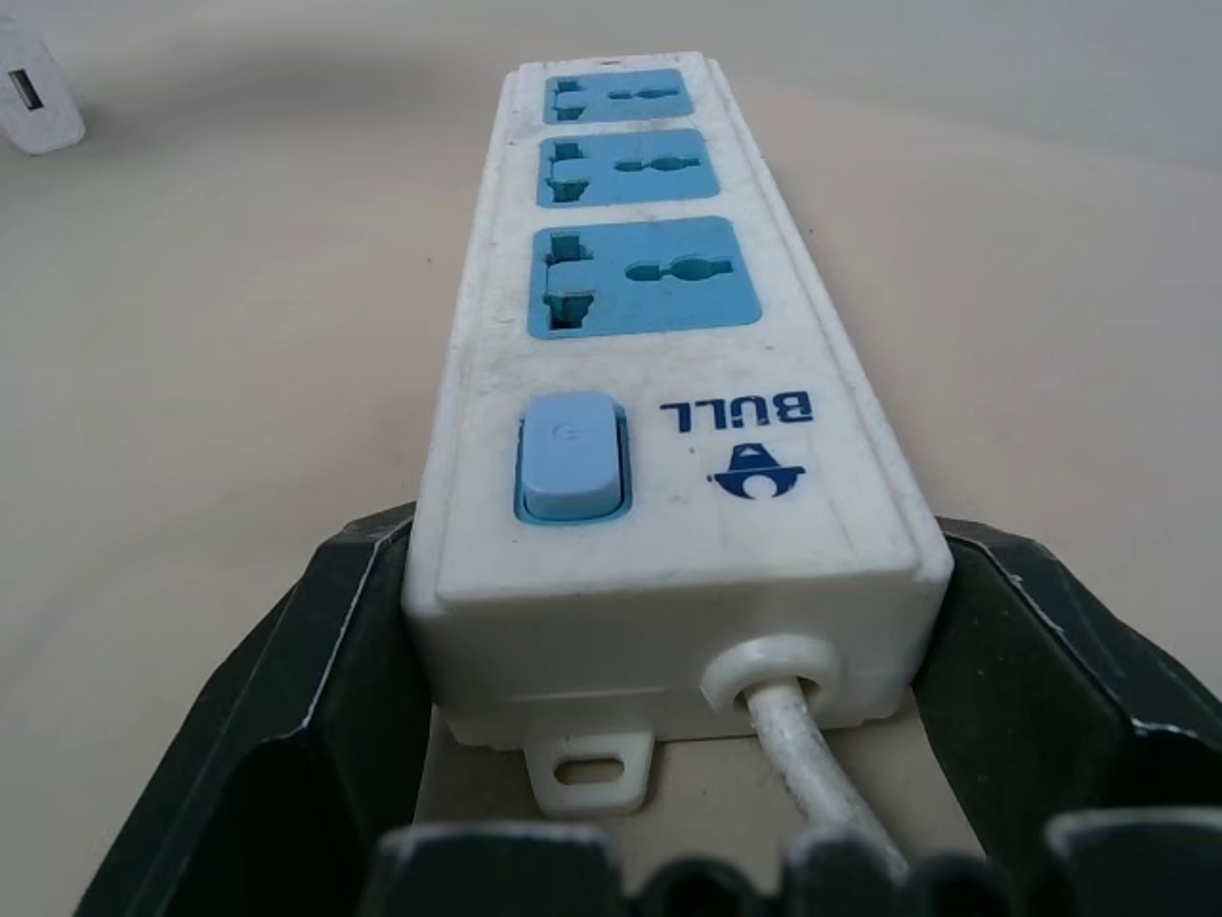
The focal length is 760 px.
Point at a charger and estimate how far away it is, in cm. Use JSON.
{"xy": [676, 539], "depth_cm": 7.5}
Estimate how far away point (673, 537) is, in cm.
7.6
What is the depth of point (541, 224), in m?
0.13
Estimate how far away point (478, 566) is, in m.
0.07
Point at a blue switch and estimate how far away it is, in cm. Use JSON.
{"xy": [569, 476], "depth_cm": 7.8}
